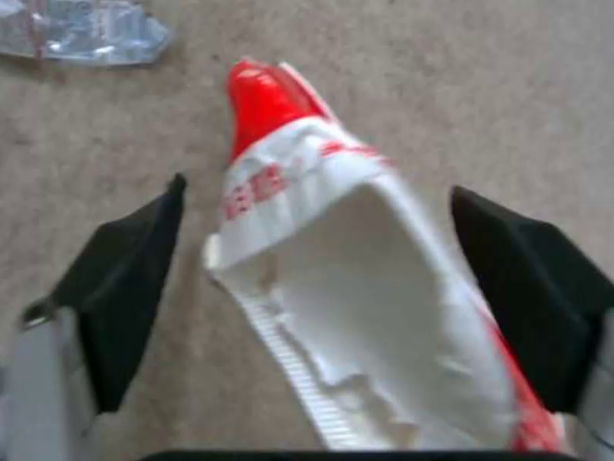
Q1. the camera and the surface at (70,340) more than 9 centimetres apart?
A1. no

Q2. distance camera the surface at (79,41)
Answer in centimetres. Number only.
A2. 15.5

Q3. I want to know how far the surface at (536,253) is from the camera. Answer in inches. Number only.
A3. 3.7

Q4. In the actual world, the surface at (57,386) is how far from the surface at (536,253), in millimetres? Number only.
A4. 107

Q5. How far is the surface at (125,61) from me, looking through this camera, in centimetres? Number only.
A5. 16.5

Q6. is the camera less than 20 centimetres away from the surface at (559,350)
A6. yes

